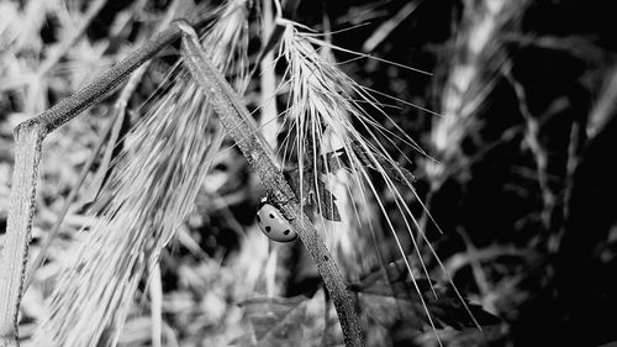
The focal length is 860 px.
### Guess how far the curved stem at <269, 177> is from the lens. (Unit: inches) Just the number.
4.4

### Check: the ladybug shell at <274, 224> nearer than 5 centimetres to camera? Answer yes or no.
No

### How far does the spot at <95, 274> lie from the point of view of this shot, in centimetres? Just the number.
12.4

